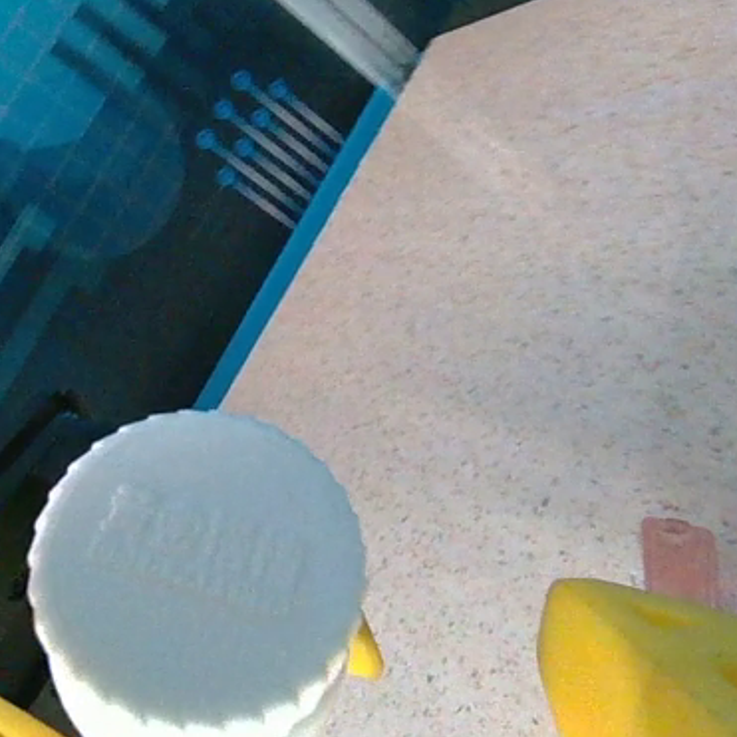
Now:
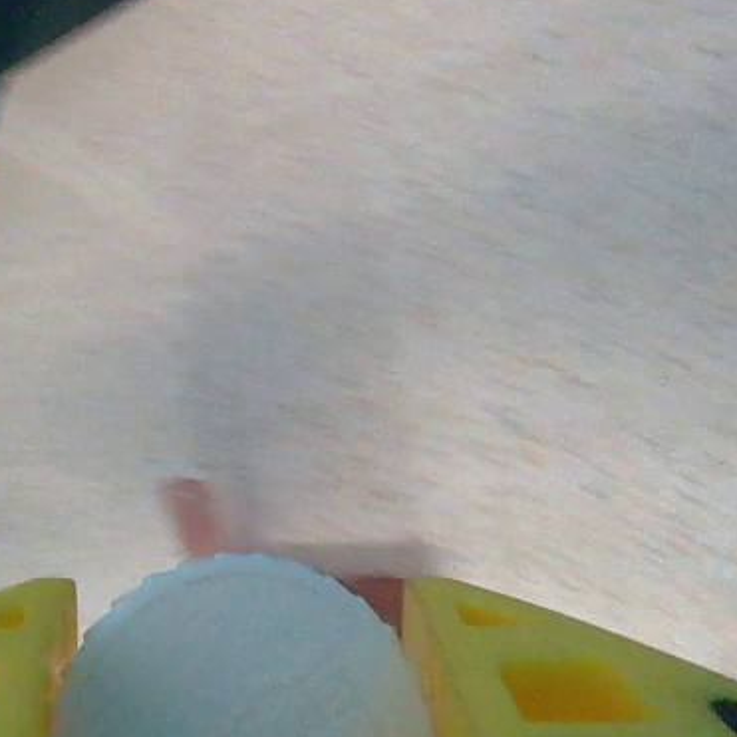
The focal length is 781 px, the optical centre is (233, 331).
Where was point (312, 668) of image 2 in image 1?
out of view
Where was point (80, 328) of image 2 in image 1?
[503, 314]
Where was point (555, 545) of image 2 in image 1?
out of view
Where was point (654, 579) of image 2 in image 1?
out of view
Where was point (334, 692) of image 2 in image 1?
out of view
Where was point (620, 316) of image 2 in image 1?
out of view
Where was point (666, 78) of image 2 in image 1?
out of view
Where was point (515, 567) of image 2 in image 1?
out of view
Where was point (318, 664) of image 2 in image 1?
out of view
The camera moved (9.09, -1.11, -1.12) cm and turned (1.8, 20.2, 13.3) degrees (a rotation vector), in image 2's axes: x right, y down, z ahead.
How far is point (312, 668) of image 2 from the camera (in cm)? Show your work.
In image 1: out of view, so can't triangulate
Depth: about 7.5 cm
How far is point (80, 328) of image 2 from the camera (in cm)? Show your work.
In image 1: (503, 314)
Lens distortion: small
With the camera's turn undone = (503, 314) rotated by (-1.8, -20.2, -13.3) degrees = (212, 312)
Disparity in x = 212 - 80 = 132 px
Pixels from centre = 212 - 233 = -21 px
Depth = (focal length * move right - pixels from centre * move ahead) / disparity = (781 * 9.09 - (-21) * (-1.12)) / 132 = (7099.29 - 23.52) / 132 = 7075.77 / 132 = 53.6 cm
